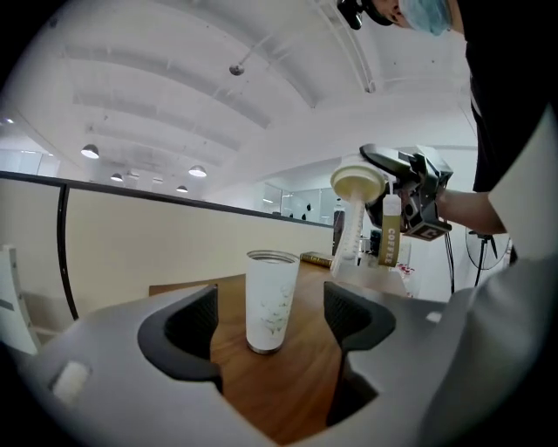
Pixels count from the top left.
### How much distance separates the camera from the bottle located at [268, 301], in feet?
The bottle located at [268, 301] appears at a camera distance of 0.6 ft.

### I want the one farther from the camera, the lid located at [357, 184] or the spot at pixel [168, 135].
Of the lid located at [357, 184] and the spot at pixel [168, 135], the more remote from the camera is the spot at pixel [168, 135].

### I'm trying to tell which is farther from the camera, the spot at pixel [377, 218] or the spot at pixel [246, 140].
Between the spot at pixel [377, 218] and the spot at pixel [246, 140], the object deeper in the scene is the spot at pixel [246, 140].

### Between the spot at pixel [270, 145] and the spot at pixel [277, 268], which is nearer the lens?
The spot at pixel [277, 268] and the spot at pixel [270, 145] differ in depth, and the closer of them is the spot at pixel [277, 268].

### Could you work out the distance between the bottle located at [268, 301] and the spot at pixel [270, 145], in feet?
Measured point to point, the bottle located at [268, 301] and the spot at pixel [270, 145] are 12.2 ft apart.

